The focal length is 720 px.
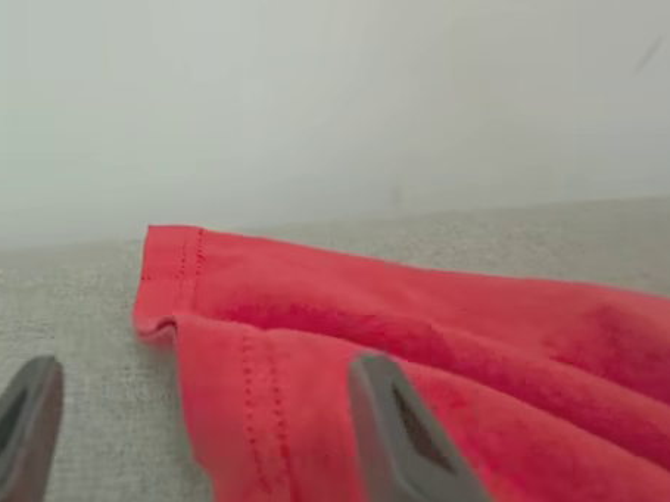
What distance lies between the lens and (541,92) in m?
0.397

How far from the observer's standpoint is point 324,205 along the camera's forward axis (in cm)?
40.5

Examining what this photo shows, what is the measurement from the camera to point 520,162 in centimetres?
41.5

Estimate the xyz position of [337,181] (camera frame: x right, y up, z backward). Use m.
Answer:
(0.001, 0.036, -0.399)

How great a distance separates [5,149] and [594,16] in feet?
0.957

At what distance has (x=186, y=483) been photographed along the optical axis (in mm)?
153

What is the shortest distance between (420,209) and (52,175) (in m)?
0.200

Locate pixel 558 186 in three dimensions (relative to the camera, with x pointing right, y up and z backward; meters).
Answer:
(0.120, 0.033, -0.427)

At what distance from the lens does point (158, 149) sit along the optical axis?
368 millimetres

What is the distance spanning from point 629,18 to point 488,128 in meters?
0.078

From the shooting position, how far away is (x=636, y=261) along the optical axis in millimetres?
271

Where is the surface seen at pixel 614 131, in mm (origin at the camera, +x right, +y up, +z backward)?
(144, 60, -417)

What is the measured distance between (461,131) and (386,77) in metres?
0.052

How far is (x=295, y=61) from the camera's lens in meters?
0.362

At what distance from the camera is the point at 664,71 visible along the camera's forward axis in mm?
404

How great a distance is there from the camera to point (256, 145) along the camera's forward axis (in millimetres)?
379
